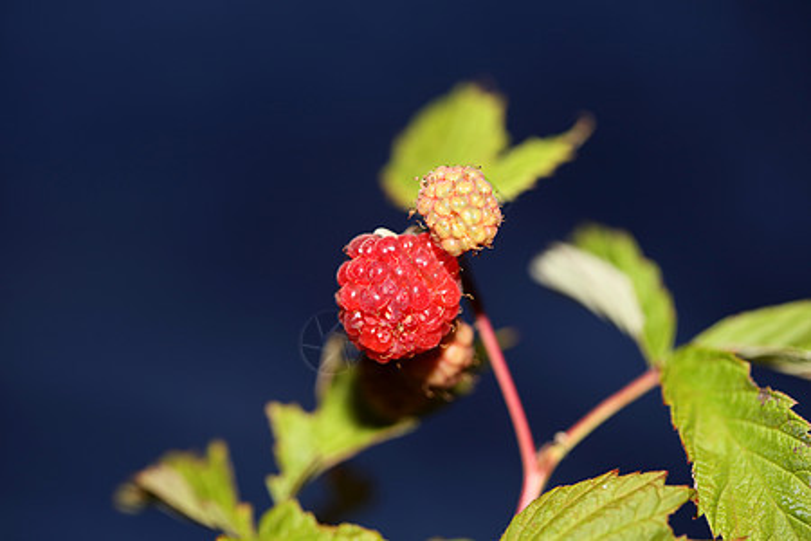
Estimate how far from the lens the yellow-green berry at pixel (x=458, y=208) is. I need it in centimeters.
14.2 cm
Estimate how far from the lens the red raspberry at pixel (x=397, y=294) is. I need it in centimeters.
14.6 cm
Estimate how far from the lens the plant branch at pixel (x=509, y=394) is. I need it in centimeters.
16.4 cm
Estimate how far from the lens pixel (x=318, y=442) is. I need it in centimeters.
19.0 cm
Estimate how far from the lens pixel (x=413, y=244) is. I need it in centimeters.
14.9 cm
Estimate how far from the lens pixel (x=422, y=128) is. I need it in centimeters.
23.1 cm
